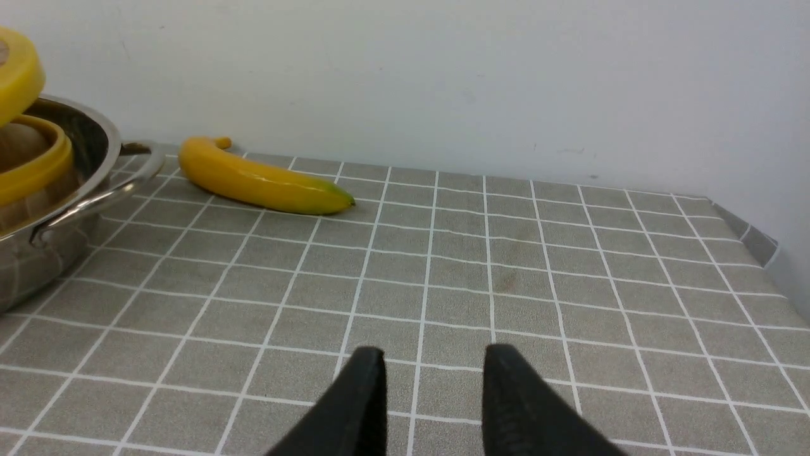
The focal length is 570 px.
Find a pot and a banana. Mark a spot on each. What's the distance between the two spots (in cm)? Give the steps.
Pot: at (43, 246), depth ≈ 34.9 cm
Banana: at (266, 185), depth ≈ 48.7 cm
Difference in the image plane ≈ 11.0 cm
Depth difference = 48.7 - 34.9 = 13.8 cm
Distance = √(difference in the image plane² + depth difference²) = √(11.0² + 13.8²) = 17.6 cm
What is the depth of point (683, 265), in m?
0.474
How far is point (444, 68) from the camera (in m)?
0.542
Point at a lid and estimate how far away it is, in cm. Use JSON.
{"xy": [21, 67], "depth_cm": 33.7}
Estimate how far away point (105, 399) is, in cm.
31.5
